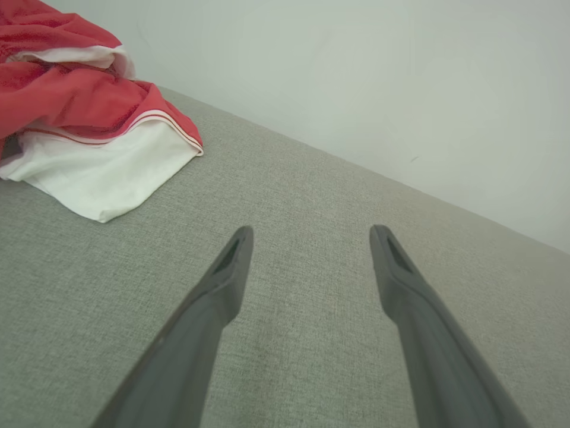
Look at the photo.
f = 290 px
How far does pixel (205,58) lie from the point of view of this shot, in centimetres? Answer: About 58.9 centimetres.
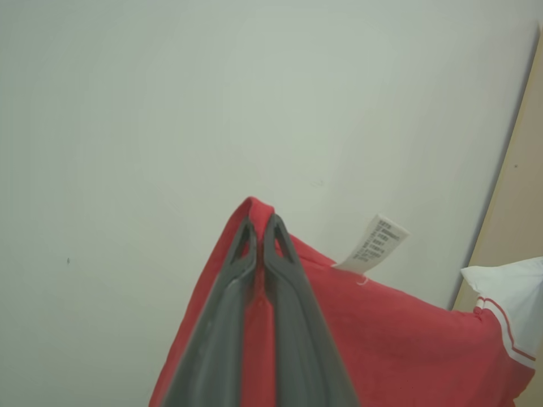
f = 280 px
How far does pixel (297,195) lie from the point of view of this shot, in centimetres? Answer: About 61.4 centimetres.
